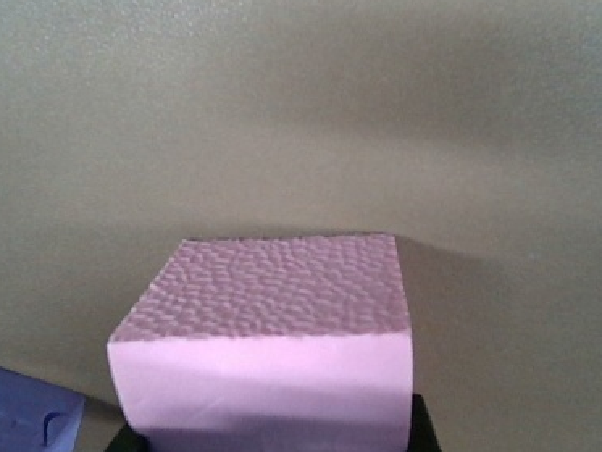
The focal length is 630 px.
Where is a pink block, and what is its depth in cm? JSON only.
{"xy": [262, 355], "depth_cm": 12.2}
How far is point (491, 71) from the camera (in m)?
0.160
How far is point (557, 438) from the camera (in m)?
0.191
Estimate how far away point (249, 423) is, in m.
0.126
